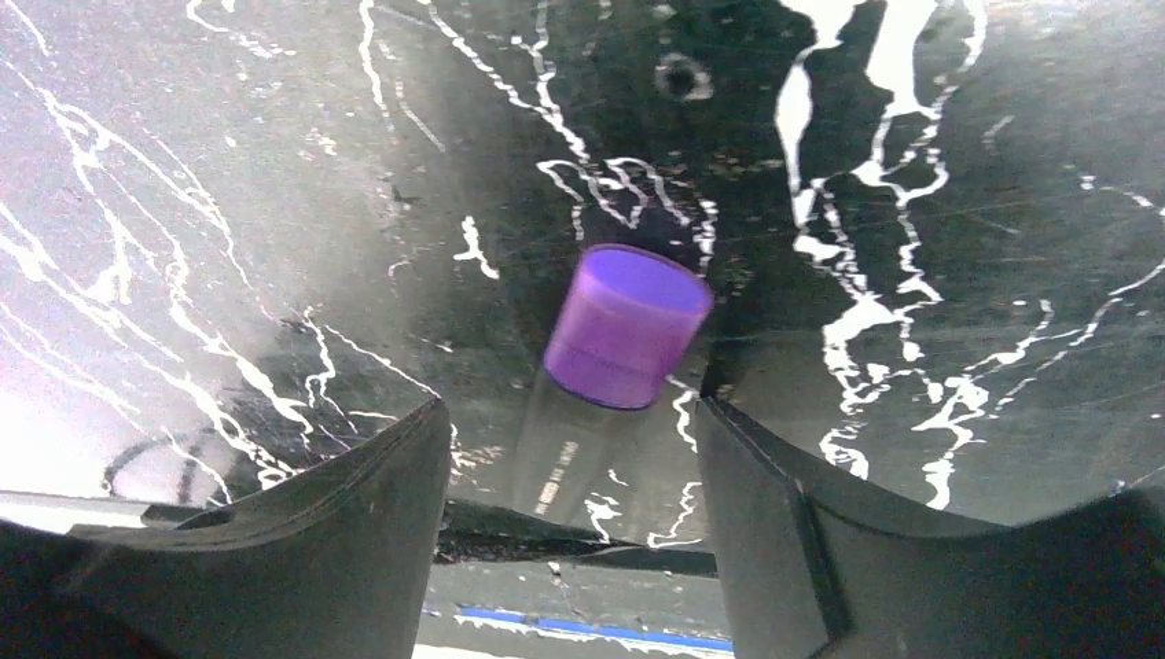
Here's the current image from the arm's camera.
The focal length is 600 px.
Depth reading at the purple cap at pixel 636,308?
1: 19.4 centimetres
2: 4.3 centimetres
3: 11.8 centimetres
4: 7.2 centimetres
3
Jaw opening for the purple cap at pixel 636,308?
1: 1.6 centimetres
2: 0.9 centimetres
3: 4.5 centimetres
4: 2.7 centimetres
4
